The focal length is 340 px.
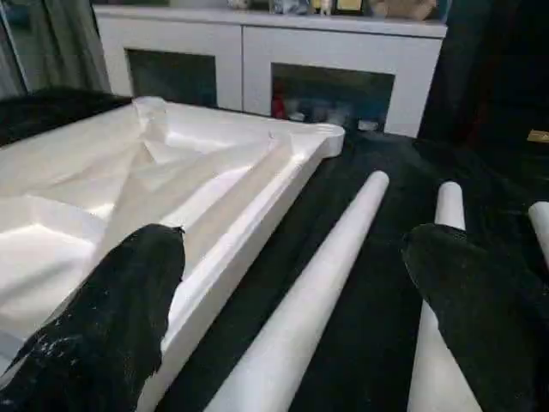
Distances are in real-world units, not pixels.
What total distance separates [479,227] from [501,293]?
0.306 metres

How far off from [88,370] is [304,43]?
2.303ft

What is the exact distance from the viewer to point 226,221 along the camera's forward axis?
0.939ft

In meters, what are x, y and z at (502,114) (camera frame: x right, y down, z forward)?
(0.425, -0.180, 0.634)

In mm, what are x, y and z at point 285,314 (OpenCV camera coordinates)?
(5, 61, 196)

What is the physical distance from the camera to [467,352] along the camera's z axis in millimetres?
80

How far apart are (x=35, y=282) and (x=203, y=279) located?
5.06 inches

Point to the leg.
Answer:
(318, 291)

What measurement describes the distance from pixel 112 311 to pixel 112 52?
0.904 metres

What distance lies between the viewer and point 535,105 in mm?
613

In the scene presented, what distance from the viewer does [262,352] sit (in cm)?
17.2

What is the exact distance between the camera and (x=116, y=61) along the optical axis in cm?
80.4

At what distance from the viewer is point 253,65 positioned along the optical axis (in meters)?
0.709

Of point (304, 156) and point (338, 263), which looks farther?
point (304, 156)

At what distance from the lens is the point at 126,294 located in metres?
0.068

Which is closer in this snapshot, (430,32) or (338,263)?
(338,263)

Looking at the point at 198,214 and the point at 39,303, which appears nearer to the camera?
the point at 39,303

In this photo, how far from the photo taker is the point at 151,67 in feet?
2.878
